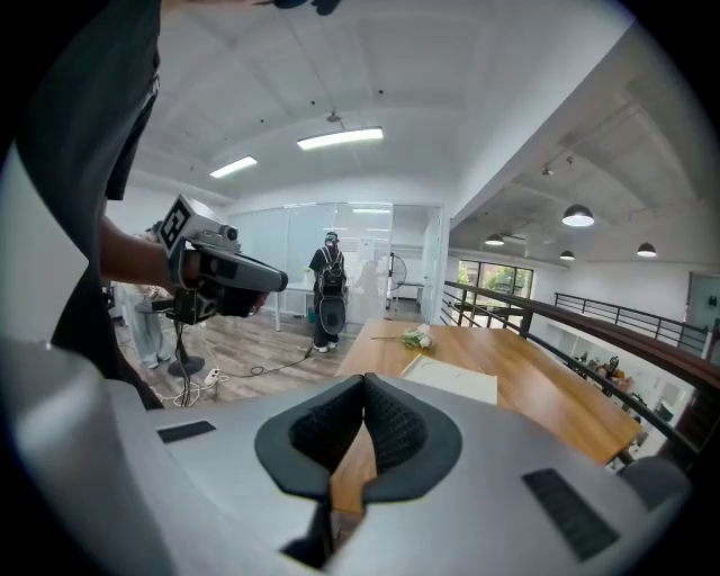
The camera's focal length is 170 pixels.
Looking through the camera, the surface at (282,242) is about 3.55 m away.
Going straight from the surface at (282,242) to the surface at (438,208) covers 3.34 m.
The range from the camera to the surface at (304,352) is 2.12 m.
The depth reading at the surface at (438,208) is 2.94 m.
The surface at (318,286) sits 2.12 m from the camera.
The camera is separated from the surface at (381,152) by 2.79 m.
